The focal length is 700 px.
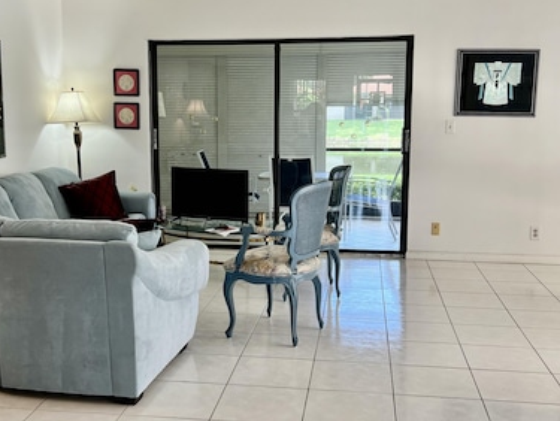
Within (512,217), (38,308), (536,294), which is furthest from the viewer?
(512,217)

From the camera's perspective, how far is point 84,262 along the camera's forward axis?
3.10 m

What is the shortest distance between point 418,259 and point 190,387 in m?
3.52

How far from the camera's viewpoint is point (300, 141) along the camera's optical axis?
6703 millimetres

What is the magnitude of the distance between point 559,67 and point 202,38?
3.20 metres

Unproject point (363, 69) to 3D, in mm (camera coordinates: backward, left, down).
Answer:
(-6493, -772, -1309)

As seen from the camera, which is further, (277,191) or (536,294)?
(277,191)

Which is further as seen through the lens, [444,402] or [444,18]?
[444,18]

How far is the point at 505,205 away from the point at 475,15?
5.58 feet

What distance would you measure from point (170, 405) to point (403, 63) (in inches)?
166

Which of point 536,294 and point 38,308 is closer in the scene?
point 38,308

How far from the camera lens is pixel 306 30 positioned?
6.40 metres

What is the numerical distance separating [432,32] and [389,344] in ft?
10.6

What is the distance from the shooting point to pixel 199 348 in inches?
159

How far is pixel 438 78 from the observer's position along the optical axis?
6296 mm

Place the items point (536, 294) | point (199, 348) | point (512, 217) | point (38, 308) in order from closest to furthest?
1. point (38, 308)
2. point (199, 348)
3. point (536, 294)
4. point (512, 217)

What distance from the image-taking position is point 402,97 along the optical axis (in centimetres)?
648

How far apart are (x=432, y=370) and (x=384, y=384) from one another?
35cm

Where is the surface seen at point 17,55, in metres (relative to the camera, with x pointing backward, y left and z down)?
(-5.74, 2.20, -1.30)

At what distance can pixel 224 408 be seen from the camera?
3.24 metres

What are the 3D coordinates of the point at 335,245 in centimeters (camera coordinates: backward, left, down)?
(-504, -40, 25)

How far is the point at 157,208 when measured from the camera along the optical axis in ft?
21.4

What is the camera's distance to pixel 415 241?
6.52 meters
